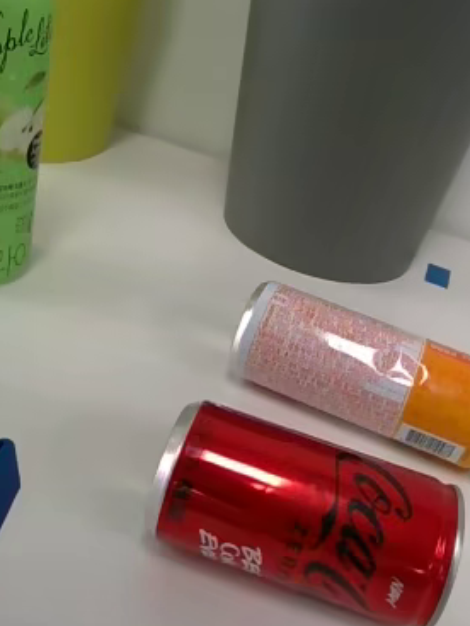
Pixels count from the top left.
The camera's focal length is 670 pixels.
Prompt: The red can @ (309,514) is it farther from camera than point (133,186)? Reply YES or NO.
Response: NO.

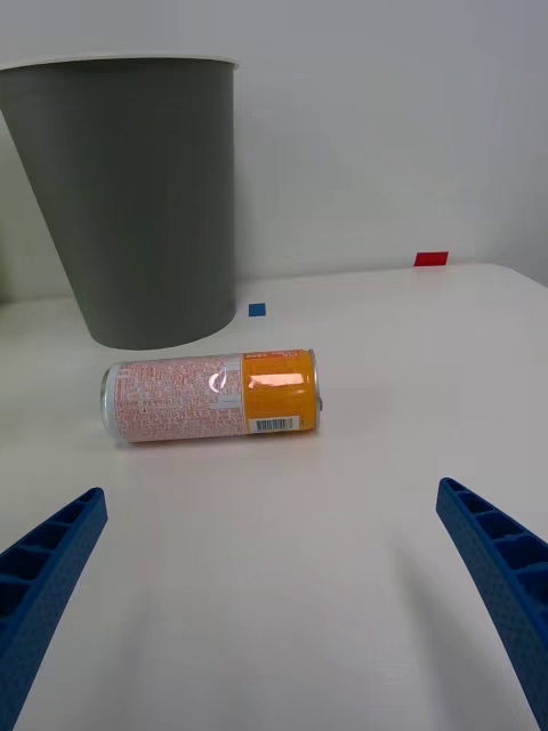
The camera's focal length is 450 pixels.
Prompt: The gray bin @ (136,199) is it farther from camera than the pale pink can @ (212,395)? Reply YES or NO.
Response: YES.

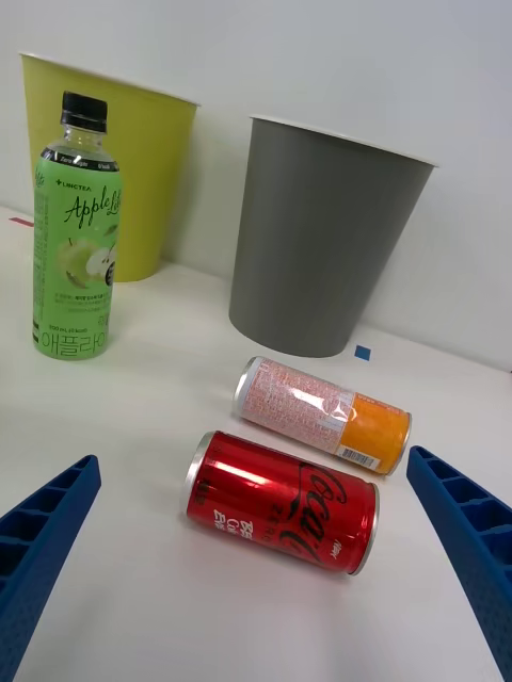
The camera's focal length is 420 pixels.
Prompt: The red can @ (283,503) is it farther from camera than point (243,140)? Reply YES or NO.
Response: NO.

